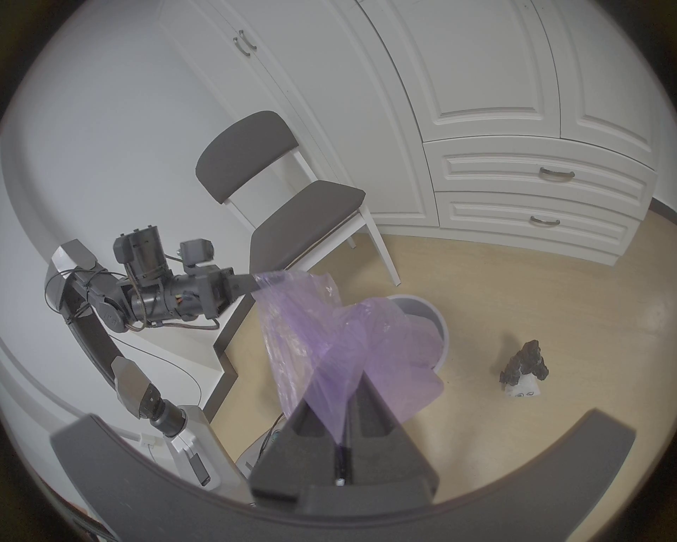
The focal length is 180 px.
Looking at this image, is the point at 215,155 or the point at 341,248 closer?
the point at 215,155

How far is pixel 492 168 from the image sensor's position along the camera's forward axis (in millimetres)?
387

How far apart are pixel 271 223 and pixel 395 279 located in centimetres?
52.3

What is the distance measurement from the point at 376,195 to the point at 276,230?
1.483 feet

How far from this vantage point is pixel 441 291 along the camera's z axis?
631 millimetres

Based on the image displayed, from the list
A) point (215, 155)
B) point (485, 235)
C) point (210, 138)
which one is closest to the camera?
point (215, 155)

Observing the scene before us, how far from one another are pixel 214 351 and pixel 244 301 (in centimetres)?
38.0

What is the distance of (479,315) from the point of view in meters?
0.512

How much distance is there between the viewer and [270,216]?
686mm

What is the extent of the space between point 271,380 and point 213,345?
0.553 metres

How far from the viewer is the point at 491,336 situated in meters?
0.454

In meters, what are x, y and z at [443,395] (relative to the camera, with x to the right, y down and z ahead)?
(0.314, 0.366, 0.434)

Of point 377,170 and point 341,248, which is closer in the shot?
point 377,170

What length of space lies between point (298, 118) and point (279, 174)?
0.407m

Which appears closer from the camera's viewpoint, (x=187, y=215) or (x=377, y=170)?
(x=377, y=170)

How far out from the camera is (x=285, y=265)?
1.472 feet

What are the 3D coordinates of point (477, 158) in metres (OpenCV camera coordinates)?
(0.402, -0.325, 0.394)

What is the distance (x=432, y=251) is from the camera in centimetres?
75.4

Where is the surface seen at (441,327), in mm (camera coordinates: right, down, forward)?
(224, 119, 354)

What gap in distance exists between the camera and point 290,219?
0.565m

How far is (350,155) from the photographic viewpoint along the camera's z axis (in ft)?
2.069

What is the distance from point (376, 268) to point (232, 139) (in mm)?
803

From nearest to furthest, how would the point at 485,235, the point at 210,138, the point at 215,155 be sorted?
the point at 215,155
the point at 485,235
the point at 210,138
